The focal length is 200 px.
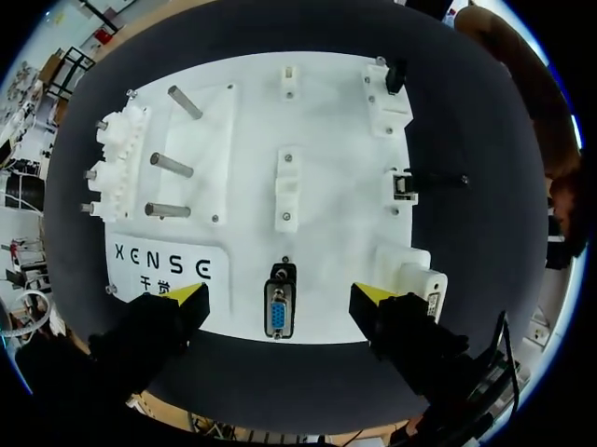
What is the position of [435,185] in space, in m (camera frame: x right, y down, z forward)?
(0.128, -0.028, 0.134)

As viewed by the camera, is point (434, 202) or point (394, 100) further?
point (434, 202)

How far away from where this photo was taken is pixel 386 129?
4.99 inches

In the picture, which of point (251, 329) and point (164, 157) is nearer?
point (164, 157)

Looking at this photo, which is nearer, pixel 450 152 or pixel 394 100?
pixel 394 100

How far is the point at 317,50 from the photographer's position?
14.4 centimetres

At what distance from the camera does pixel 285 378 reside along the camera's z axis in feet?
0.46

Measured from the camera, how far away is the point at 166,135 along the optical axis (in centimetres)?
14.3

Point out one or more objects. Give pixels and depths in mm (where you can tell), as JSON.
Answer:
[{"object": "small socket", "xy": [403, 185], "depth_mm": 104}, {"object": "small black connector", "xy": [395, 74], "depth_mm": 90}, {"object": "board", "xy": [327, 121], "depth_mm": 134}, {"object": "white toothed block", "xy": [116, 154]}, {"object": "multi-pin plug", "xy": [278, 312], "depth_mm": 89}]

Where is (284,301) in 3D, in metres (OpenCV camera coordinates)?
(-0.001, 0.041, 0.092)

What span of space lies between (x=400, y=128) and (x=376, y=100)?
32 mm

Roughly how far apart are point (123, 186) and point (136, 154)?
0.04m

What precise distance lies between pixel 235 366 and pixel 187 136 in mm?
210

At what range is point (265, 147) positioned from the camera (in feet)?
0.45

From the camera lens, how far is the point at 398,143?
5.04 inches

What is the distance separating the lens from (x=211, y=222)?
0.438 feet

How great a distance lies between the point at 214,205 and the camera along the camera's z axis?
13.4 centimetres

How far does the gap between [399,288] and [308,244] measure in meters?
0.07
